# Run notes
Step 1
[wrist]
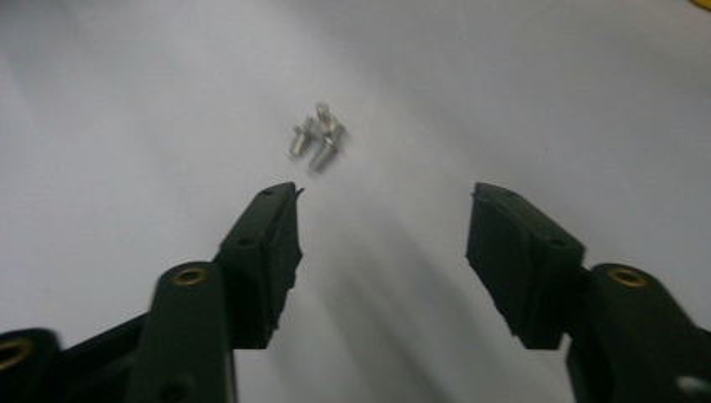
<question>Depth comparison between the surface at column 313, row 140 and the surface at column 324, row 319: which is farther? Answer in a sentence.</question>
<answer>The surface at column 313, row 140 is more distant.</answer>
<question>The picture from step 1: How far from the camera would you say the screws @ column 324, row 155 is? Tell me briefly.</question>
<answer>148mm or so.</answer>
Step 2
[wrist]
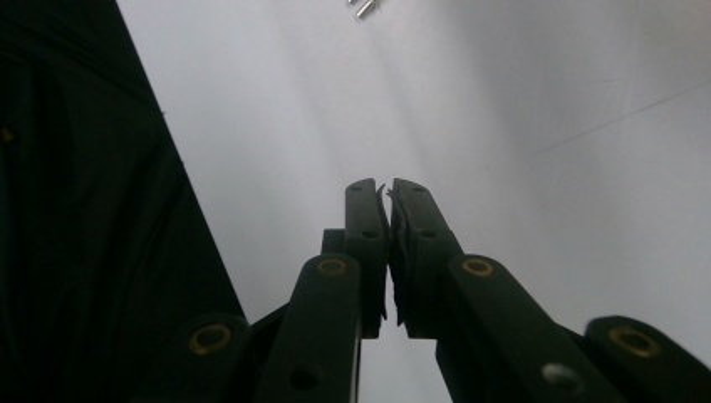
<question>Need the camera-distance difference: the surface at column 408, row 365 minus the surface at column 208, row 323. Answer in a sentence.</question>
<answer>The surface at column 408, row 365 is 176mm farther back.</answer>
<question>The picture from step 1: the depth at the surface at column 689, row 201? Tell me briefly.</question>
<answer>Somewhere near 129mm.</answer>
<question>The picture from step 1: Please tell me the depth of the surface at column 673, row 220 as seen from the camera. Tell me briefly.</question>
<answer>Somewhere near 126mm.</answer>
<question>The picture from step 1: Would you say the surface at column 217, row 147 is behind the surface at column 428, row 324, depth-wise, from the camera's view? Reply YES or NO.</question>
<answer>YES.</answer>
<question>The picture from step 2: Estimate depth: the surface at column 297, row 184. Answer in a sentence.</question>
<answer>The depth is 240mm.</answer>
